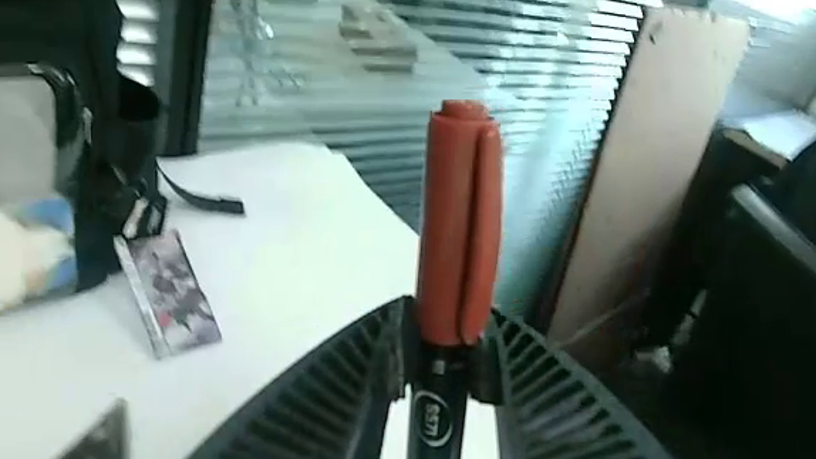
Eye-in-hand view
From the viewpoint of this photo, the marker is 12.0 centimeters away.
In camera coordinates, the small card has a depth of 43.9 centimeters.
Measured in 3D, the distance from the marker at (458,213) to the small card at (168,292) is 37.6 centimeters.
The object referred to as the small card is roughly 8.1 centimeters long.
